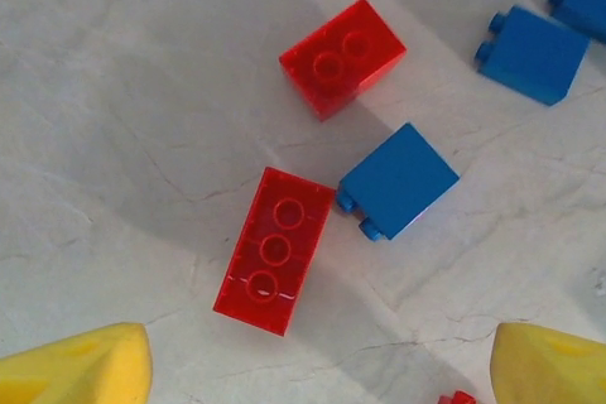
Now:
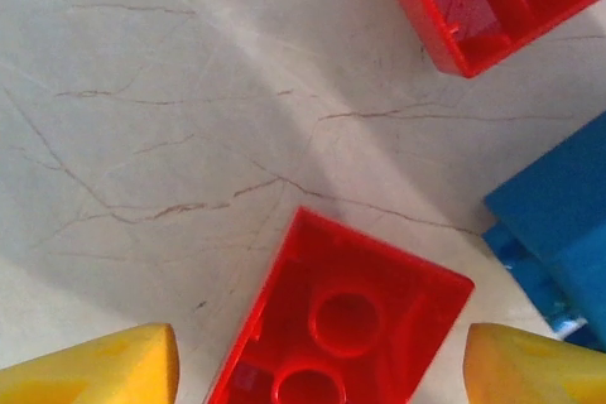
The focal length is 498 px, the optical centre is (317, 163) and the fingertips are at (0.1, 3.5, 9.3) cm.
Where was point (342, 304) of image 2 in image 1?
[286, 207]
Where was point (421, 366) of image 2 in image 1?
[318, 229]
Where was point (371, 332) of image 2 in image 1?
[298, 218]
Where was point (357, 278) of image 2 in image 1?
[291, 194]
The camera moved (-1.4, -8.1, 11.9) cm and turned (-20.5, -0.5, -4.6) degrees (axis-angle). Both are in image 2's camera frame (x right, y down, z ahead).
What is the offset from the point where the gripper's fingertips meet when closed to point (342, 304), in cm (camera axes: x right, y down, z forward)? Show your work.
In image 1: (286, 207)
Lens distortion: small
With the camera's turn undone = (286, 207) rotated by (20.5, 0.5, 4.6) degrees = (293, 23)
Disparity in y = 23 − 304 = -281 px
Pixels from centre = 23 − 163 = -140 px
Depth = (focal length × move down − pixels from centre × move ahead) / disparity = (498 × (-8.1) − (-140) × 11.9) / (-281) = (-4033.8 − (-1666)) / (-281) = -2367.8 / (-281) = 8.4 cm
Right of the camera = (x − centre x) × depth / focal length = (342 − 317) × 8.4 / 498 = 0.4 cm
Down from the camera = (y − centre y) × depth / focal length = (304 − 163) × 8.4 / 498 = 2.4 cm
From the fingertips = (right, down, depth) − fingertips = (0.4, 2.4, 8.4) − (0.1, 3.5, 9.3) = (0.3, -1.1, -0.9) cm
Would closing now pinch that exact spot? maybe
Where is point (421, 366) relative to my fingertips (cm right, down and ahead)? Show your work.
In image 1: (318, 229)
Lens distortion: small
With the camera's turn undone = (318, 229) rotated by (20.5, 0.5, 4.6) degrees = (324, 49)
Disparity in y = 49 − 366 = -317 px
Pixels from centre = 49 − 163 = -114 px
Depth = (focal length × move down − pixels from centre × move ahead) / disparity = (498 × (-8.1) − (-114) × 11.9) / (-317) = (-4033.8 − (-1356.6)) / (-317) = -2677.2 / (-317) = 8.4 cm
Right of the camera = (x − centre x) × depth / focal length = (421 − 317) × 8.4 / 498 = 1.8 cm
Down from the camera = (y − centre y) × depth / focal length = (366 − 163) × 8.4 / 498 = 3.4 cm
From the fingertips = (right, down, depth) − fingertips = (1.8, 3.4, 8.4) − (0.1, 3.5, 9.3) = (1.7, -0.1, -0.9) cm
Would closing now pinch that exact spot? yes
